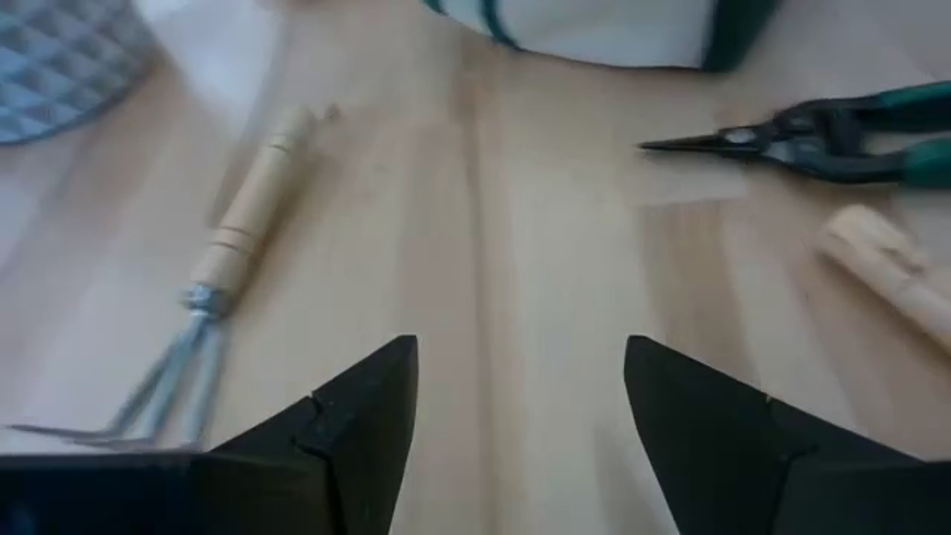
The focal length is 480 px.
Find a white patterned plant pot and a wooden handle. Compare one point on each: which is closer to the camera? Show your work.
White patterned plant pot: at (75, 42), depth ~ 25.6 cm
Wooden handle: at (872, 250), depth ~ 14.0 cm
Comparison: 14.0 < 25.6
Closer to the camera: wooden handle
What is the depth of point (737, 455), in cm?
6.7
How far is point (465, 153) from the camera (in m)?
0.211
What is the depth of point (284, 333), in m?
0.172
